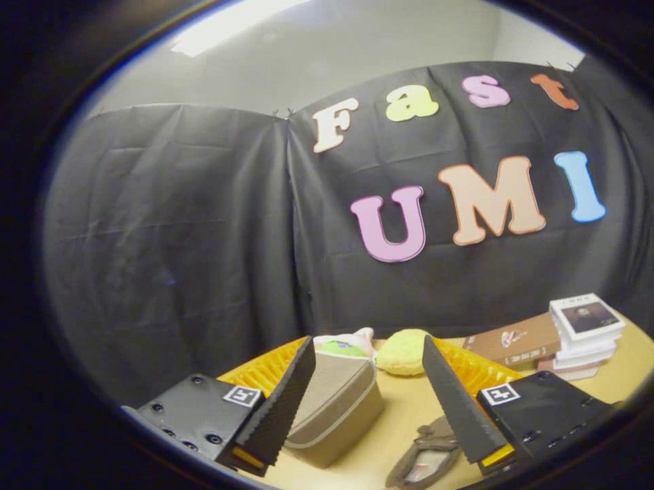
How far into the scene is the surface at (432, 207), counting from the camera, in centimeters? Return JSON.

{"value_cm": 74}

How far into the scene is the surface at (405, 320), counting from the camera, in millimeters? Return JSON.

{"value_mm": 832}

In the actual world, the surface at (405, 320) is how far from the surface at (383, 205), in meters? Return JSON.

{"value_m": 0.55}

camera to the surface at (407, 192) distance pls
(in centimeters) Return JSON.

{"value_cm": 80}

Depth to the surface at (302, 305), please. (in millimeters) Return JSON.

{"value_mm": 1030}

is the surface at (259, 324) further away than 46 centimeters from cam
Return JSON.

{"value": true}

